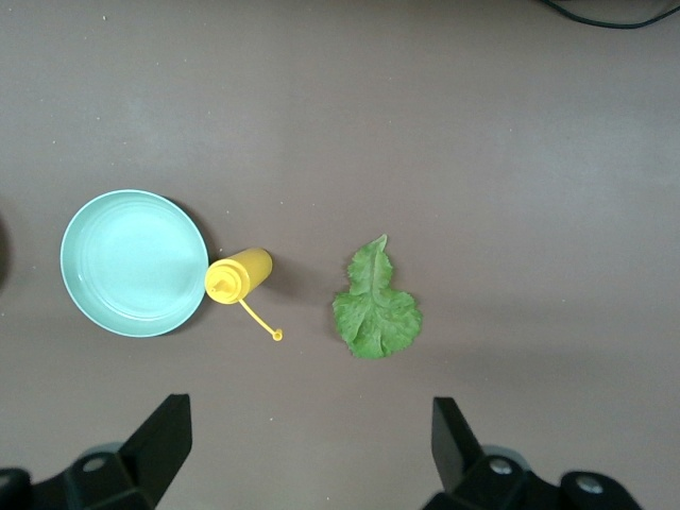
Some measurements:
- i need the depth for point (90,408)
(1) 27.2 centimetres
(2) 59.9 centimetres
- (2) 59.9 centimetres
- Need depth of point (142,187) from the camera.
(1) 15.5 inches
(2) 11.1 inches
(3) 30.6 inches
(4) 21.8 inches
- (4) 21.8 inches
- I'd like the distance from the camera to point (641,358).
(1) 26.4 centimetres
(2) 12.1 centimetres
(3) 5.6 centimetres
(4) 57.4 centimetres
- (4) 57.4 centimetres
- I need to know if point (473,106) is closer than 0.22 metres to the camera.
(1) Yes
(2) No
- (2) No
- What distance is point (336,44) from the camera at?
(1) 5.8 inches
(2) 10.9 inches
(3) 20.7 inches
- (3) 20.7 inches
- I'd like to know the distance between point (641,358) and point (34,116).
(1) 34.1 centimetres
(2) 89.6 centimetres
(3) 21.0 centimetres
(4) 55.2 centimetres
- (2) 89.6 centimetres
